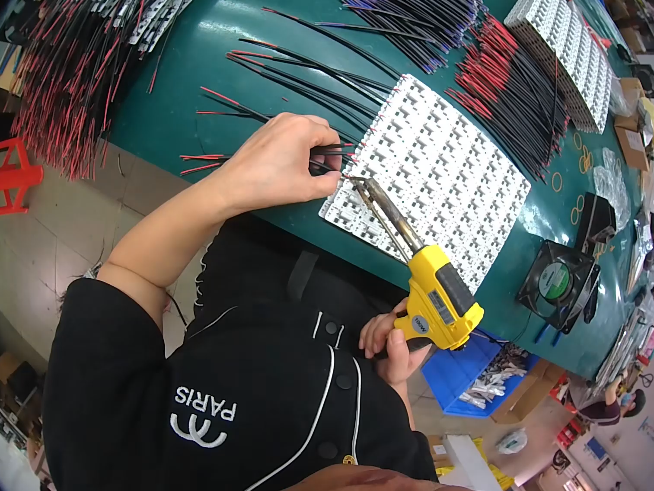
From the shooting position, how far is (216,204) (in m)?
0.197

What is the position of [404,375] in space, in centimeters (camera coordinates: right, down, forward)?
(8.0, 13.4, 24.5)

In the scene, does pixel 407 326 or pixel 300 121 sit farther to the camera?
pixel 407 326

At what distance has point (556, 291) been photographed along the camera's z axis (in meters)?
0.282

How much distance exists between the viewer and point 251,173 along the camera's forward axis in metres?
0.192

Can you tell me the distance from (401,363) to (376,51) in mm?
338

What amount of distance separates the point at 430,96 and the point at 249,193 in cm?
22.9

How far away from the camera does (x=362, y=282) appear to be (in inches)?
17.79

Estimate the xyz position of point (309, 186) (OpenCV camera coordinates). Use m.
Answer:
(-0.015, -0.050, 0.220)

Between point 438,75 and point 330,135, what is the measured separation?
177 mm

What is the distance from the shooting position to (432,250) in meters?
0.210

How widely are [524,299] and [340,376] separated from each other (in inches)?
13.93

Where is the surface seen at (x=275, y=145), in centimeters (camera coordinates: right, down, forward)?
(-4.0, -7.7, 19.1)

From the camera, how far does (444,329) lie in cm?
20.2

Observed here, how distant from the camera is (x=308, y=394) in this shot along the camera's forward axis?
181 mm

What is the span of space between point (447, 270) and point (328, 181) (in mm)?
129

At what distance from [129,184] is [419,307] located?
51.02 inches

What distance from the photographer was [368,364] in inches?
10.71

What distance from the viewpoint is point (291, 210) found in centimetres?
28.4
